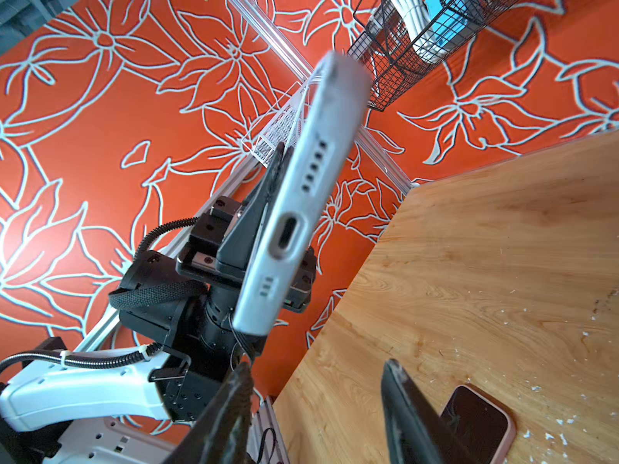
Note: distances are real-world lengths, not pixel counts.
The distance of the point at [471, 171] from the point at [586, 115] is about 0.22 m.
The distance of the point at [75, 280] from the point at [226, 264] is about 0.63 m.
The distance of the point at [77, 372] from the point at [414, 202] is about 0.76 m.
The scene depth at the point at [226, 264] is 0.18 m.
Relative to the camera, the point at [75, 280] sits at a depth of 0.60 m.
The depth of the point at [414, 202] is 0.76 m.
